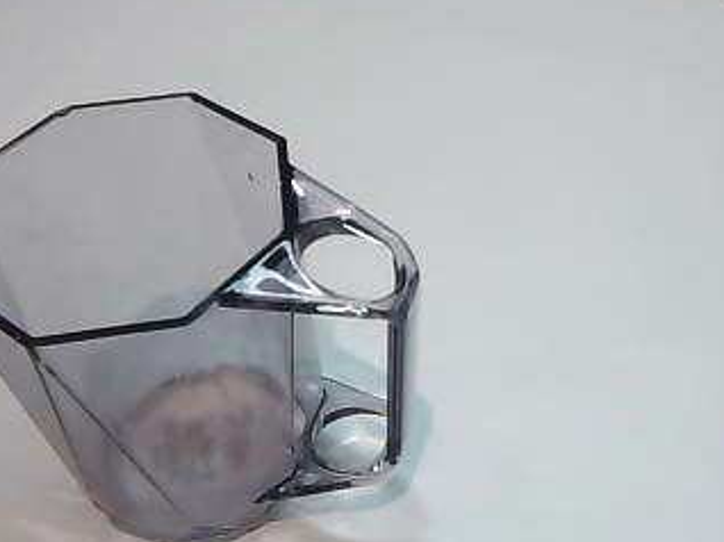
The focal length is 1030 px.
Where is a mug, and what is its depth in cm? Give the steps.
Position in the image: (121, 247)
Endpoints: (58, 111), (333, 489)
Size in the image = √((333 - 58)² + (489 - 111)²) = 467 px
Real size ≈ 12.1 cm
Depth = focal length · real size / size in the image = 1030 · 12.1 / 467 = 26.7 cm
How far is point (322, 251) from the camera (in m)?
0.362
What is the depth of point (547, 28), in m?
0.446
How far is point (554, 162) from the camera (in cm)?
38.9
